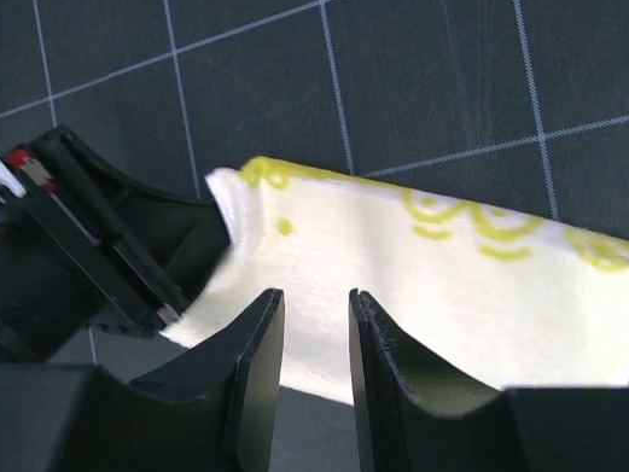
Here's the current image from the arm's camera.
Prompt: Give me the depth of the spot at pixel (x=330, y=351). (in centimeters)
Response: 27.9 centimeters

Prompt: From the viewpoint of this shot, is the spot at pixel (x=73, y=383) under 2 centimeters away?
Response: no

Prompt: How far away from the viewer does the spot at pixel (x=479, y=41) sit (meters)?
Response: 0.256 meters

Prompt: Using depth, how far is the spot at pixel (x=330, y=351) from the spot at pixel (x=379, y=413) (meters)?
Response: 0.202 meters

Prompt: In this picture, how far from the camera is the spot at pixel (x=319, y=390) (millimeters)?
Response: 281 millimeters

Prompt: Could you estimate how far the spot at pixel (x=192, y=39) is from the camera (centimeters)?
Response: 31.2 centimeters

